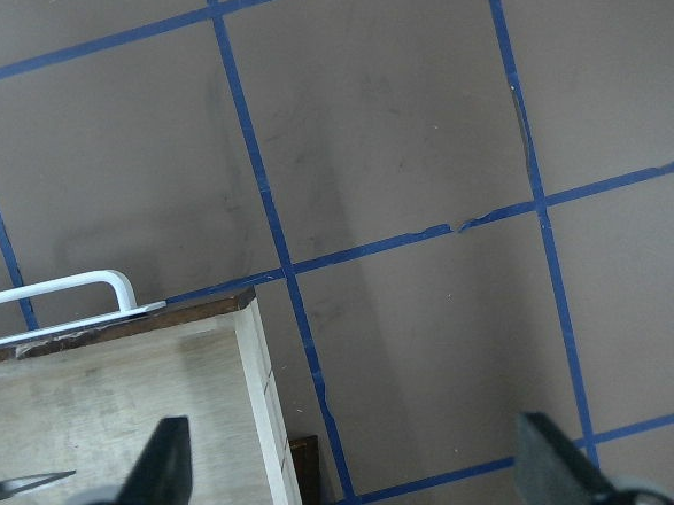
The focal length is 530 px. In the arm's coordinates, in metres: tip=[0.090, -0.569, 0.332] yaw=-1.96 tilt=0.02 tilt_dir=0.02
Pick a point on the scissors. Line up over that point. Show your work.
Scissors: at (12, 484)
Where the gripper would land: (326, 267)
Error right in the picture ~ -0.185 m
Error up in the picture ~ -0.092 m
Picture right, in the arm's axes = (cos(yaw), sin(yaw)) = (cos(-1.96), sin(-1.96)) = (-0.379, -0.925)
Picture up, in the arm's axes = (-sin(yaw), cos(yaw)) = (0.925, -0.379)
Move = error right * picture right + error up * picture up = -0.185 * (-0.379, -0.925) + (-0.092) * (0.925, -0.379) = (-0.015, 0.206) m
Target = tip + move = (0.090, -0.569) + (-0.015, 0.206) = (0.075, -0.363) m
Length of the move = sqrt((-0.015)**2 + 0.206**2) = 0.207 m
Already lined up (within 0.02 m)? 0.207 >= 0.02, so no
